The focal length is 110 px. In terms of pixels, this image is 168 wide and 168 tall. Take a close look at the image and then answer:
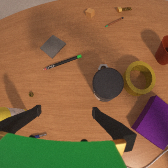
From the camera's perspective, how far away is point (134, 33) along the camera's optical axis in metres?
0.389

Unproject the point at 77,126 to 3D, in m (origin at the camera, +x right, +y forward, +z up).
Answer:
(-0.020, 0.337, -0.137)

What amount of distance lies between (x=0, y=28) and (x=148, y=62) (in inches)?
32.96

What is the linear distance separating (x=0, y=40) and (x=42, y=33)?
295mm

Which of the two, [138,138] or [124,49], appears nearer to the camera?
[138,138]

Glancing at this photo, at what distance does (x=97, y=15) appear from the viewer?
0.428 metres

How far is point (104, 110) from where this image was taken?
34.0 centimetres

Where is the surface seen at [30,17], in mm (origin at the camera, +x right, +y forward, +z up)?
(-287, 480, 362)

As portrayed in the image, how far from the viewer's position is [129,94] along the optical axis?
34.2 centimetres

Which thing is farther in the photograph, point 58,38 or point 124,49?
point 58,38

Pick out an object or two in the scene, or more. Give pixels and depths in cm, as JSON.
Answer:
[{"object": "can", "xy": [107, 84], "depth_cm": 24.6}, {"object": "marker", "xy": [63, 62], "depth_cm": 38.1}, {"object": "bottle", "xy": [1, 113], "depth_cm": 23.4}, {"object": "plug", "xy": [39, 136], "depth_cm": 33.1}, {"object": "nut", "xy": [102, 66], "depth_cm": 36.3}, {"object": "box", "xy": [157, 122], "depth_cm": 26.9}]

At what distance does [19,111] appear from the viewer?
0.312 m

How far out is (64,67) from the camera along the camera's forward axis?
0.387m

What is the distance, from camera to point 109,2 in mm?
444

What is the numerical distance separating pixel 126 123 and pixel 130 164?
152mm

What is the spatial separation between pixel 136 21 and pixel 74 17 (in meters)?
0.281

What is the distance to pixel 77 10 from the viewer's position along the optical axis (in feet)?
1.474
